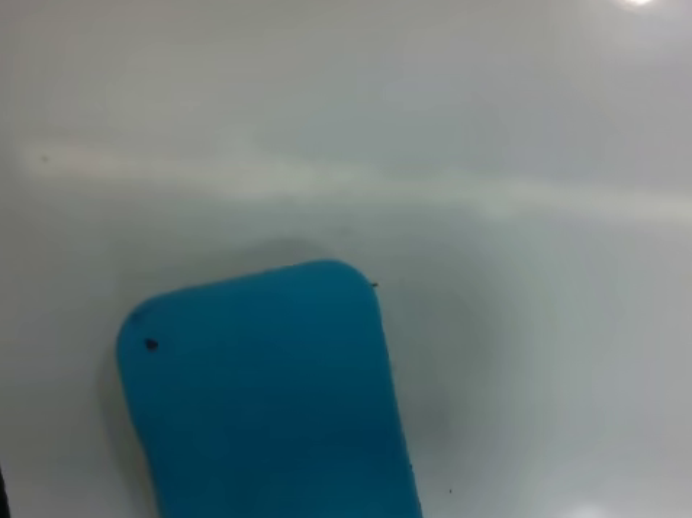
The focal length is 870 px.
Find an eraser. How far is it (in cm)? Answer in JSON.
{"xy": [283, 467], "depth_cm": 17.3}
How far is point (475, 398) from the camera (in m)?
0.180
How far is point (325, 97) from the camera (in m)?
0.176
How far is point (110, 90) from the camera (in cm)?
17.2
